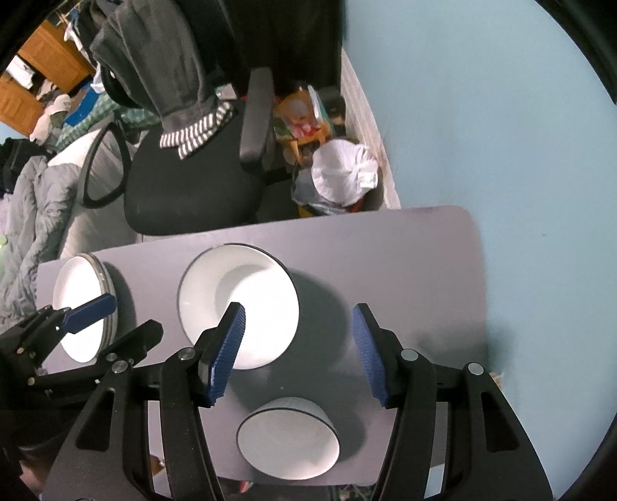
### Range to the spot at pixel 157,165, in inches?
Roughly 22.8 inches.

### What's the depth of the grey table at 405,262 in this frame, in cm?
Roughly 25.2 centimeters.

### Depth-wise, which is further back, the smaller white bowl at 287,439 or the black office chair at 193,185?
The black office chair.

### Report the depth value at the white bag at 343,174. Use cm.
Roughly 62.2 centimeters.

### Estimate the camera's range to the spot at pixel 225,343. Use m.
Roughly 0.085 meters.

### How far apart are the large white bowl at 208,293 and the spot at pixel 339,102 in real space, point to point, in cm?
Roughly 98.0 centimeters.

